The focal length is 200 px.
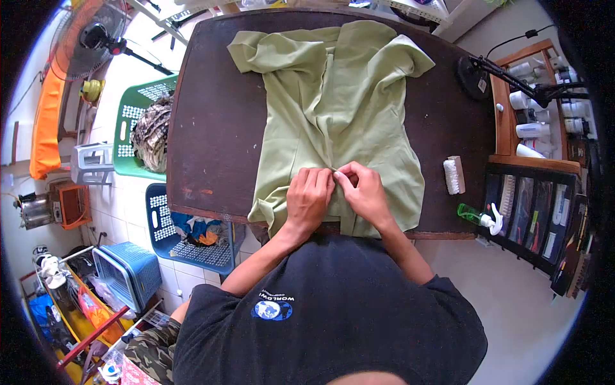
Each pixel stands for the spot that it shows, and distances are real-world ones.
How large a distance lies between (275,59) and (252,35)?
104mm

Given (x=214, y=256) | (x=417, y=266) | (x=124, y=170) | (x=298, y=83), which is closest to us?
(x=417, y=266)

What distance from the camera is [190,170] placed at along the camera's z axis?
45.2cm

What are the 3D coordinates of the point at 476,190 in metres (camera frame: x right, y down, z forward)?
(0.493, 0.001, 0.388)

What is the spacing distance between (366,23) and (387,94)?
0.20 meters

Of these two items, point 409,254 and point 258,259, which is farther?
point 258,259

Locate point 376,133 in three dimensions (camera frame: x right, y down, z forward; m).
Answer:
(0.171, -0.126, 0.408)

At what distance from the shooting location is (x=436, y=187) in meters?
0.42

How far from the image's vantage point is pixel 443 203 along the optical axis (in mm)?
422

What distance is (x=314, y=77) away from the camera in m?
0.40

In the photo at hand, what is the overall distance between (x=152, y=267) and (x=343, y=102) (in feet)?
5.50

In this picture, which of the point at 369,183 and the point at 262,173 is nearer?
the point at 369,183

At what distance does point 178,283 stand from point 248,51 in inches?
66.60

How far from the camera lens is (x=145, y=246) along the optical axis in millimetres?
1220

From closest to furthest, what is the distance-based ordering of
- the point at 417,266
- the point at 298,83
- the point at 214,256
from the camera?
the point at 417,266 → the point at 298,83 → the point at 214,256

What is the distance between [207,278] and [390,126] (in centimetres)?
144.0

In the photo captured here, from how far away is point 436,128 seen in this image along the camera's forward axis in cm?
38.9

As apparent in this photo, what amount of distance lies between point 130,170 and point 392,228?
1088 millimetres

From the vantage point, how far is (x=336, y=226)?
0.47 m

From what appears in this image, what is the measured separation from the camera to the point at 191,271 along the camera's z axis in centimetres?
123.2

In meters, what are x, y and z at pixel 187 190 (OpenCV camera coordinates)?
(-0.305, 0.002, 0.463)

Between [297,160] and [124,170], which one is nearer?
[297,160]

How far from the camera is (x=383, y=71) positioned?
0.36m
